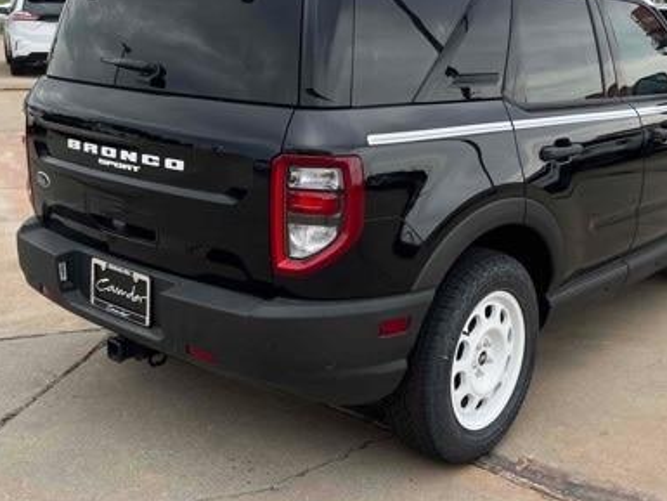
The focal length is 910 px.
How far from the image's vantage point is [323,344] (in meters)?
2.79

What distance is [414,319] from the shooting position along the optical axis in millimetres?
2943

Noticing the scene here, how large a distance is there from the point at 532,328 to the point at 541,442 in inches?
17.3

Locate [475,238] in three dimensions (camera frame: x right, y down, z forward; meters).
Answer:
(0.48, -0.04, 3.07)

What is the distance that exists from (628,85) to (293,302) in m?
2.15

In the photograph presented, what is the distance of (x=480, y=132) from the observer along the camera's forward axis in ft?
10.2

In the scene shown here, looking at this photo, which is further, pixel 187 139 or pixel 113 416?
pixel 113 416

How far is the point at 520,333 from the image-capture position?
348cm

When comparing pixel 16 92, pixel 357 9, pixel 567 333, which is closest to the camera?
pixel 357 9

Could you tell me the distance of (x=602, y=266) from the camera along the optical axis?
13.0ft

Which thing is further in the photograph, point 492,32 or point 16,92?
point 16,92

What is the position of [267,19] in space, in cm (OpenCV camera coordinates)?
(-21, -73, 284)

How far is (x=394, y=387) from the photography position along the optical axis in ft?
9.85

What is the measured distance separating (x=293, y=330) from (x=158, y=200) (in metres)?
0.66

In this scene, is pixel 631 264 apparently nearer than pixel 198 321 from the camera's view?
No

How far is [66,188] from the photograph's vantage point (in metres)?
3.46

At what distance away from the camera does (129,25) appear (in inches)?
130

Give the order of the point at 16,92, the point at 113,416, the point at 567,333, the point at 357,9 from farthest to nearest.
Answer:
the point at 16,92, the point at 567,333, the point at 113,416, the point at 357,9

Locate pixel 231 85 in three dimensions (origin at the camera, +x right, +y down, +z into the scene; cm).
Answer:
(-33, -53, 291)

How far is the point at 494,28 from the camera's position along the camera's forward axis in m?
3.28

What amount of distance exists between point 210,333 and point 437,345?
0.76 m

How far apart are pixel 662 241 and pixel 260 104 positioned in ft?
8.37

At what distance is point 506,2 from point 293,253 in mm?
1364
